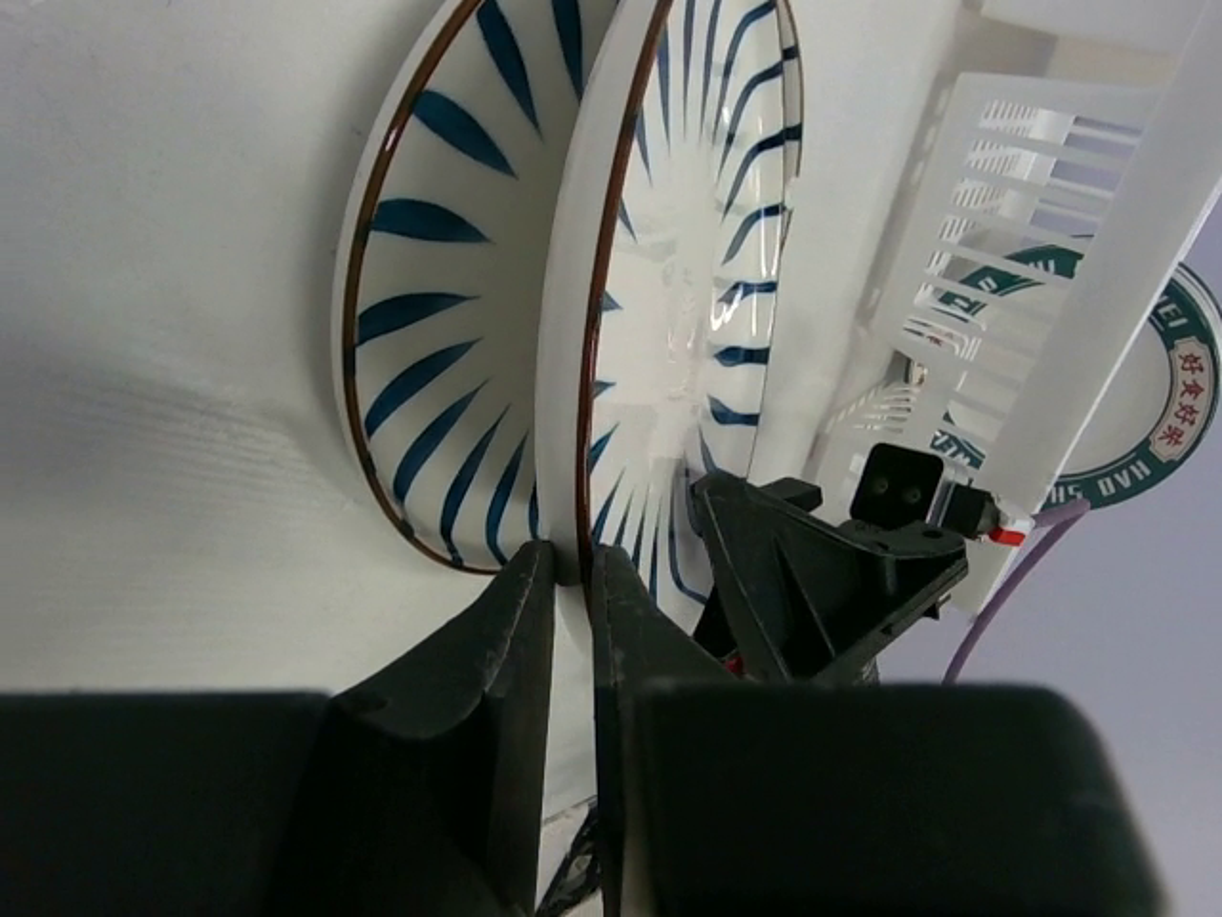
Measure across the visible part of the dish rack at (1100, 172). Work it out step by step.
Real span: about 13.1 cm
Edges: (908, 217), (1148, 306)
Apparent span = sqrt((1148 - 908)^2 + (306 - 217)^2) = 256 px
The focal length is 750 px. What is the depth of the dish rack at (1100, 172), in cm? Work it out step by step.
Distance = focal length * real span / apparent span = 750 * 13.1 / 256 = 38.4 cm
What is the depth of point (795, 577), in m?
0.249
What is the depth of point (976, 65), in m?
0.386
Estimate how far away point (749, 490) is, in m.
0.243
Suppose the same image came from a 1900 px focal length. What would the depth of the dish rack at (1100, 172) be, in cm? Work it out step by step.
Distance = focal length * real span / apparent span = 1900 * 13.1 / 256 = 97.2 cm
